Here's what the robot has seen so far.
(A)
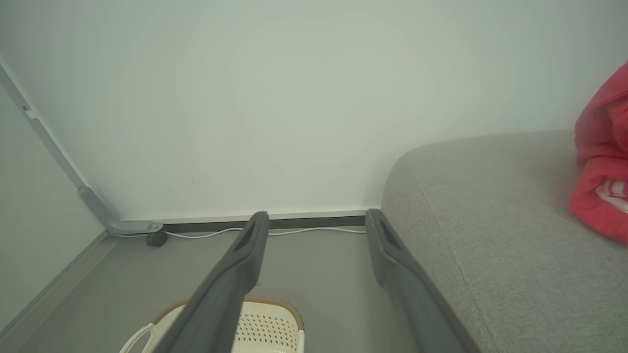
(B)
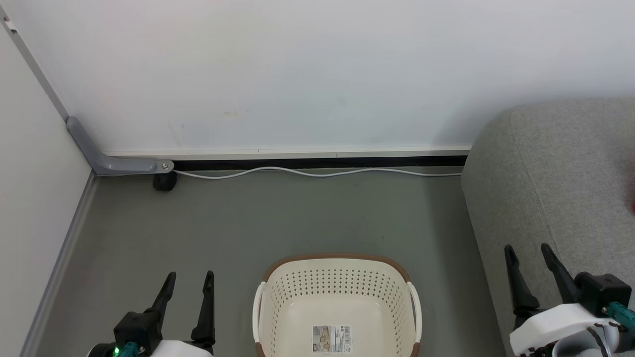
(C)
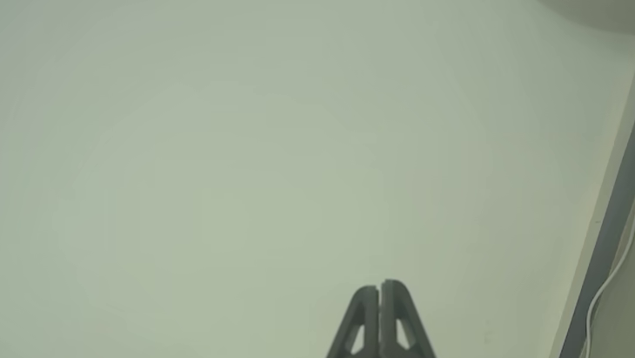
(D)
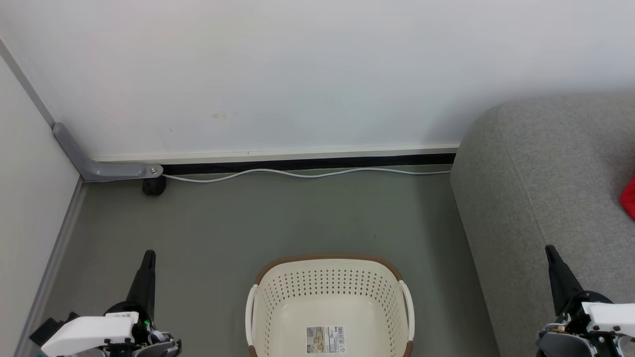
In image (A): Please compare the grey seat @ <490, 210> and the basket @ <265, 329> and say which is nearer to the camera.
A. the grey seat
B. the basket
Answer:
A. the grey seat
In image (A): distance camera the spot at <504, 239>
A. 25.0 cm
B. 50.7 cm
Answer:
A. 25.0 cm
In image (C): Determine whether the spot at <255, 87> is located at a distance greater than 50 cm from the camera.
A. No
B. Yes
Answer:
B. Yes
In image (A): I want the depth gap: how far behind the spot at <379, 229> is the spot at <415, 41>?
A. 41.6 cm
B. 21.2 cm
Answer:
A. 41.6 cm
